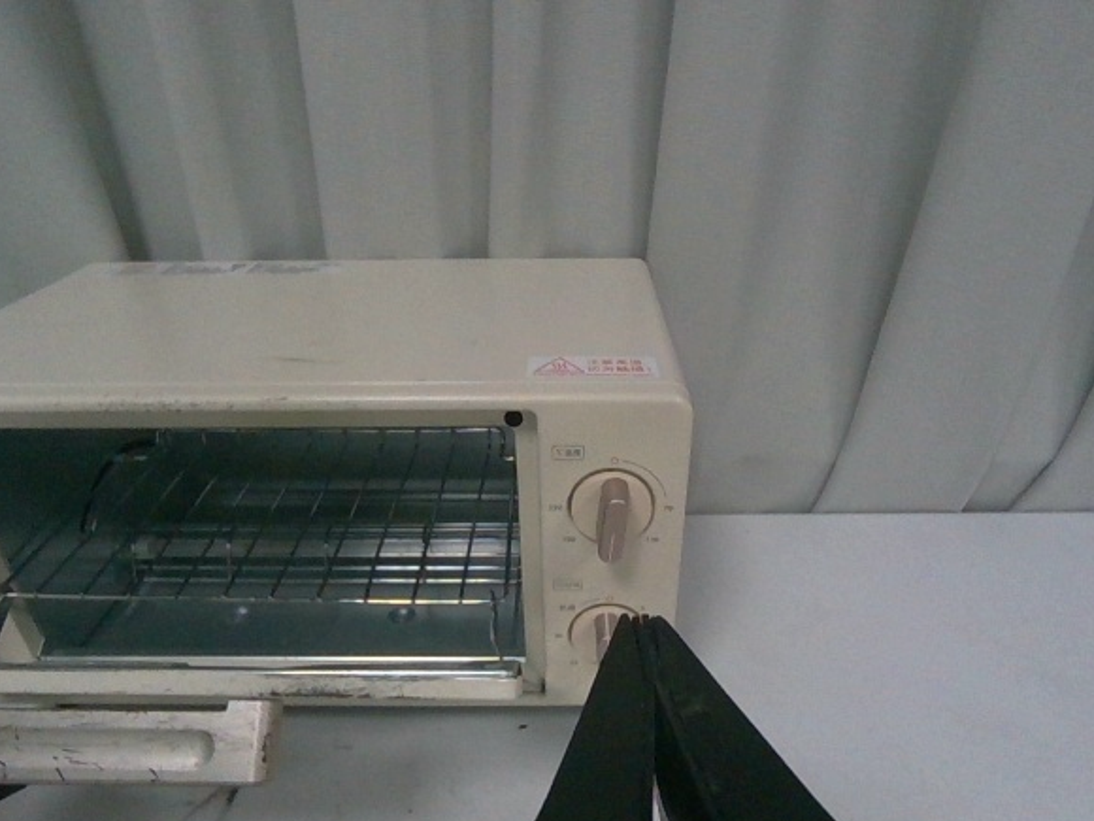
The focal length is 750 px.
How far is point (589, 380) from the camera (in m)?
0.313
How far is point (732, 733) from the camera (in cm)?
7.5
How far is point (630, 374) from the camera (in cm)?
31.8
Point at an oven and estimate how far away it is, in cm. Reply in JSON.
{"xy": [251, 489], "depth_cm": 51.4}
